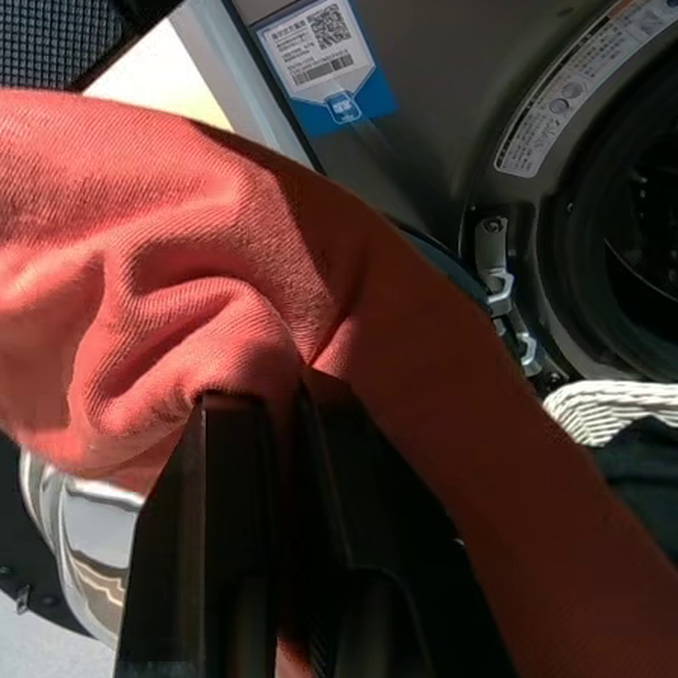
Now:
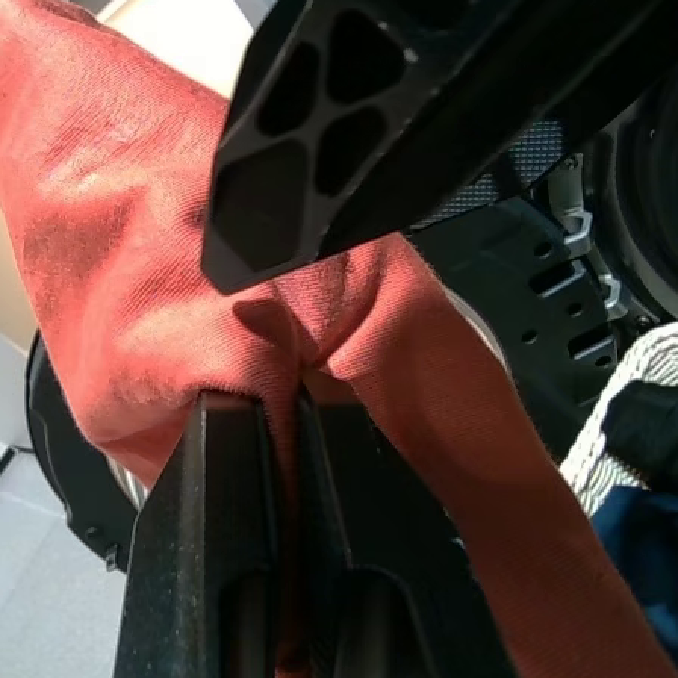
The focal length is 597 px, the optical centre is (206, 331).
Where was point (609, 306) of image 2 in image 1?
[525, 363]
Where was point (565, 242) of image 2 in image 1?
[488, 302]
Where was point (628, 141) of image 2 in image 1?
[549, 211]
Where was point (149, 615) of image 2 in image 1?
on the gripper
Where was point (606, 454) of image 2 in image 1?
hidden
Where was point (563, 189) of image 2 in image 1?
[488, 251]
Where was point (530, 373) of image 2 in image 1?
hidden
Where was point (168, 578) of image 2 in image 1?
on the gripper
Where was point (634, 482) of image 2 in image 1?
hidden
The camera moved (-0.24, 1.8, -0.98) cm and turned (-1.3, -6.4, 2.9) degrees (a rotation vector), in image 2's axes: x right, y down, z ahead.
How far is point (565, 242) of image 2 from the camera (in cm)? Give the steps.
Same point in image 1: (488, 302)
Lens distortion: small
Corrected for the turn = (488, 302) rotated by (1.3, 6.4, -2.9) degrees = (573, 269)
Parallax in y = 269 − 242 = 27 px
Pixels from centre = 269 − 331 = -62 px
Depth = (focal length × move down − pixels from centre × move ahead) / parallax = (597 × 1.8 − (-62) × (-0.98)) / 27 = (1074.6 − 60.76) / 27 = 1013.84 / 27 = 37.5 cm
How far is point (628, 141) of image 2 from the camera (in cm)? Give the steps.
Same point in image 1: (549, 211)
Lens distortion: small
Corrected for the turn = (549, 211) rotated by (1.3, 6.4, -2.9) degrees = (639, 167)
Parallax in y = 167 − 141 = 26 px
Pixels from centre = 167 − 331 = -164 px
Depth = (focal length × move down − pixels from centre × move ahead) / parallax = (597 × 1.8 − (-164) × (-0.98)) / 26 = (1074.6 − 160.72) / 26 = 913.88 / 26 = 35.1 cm
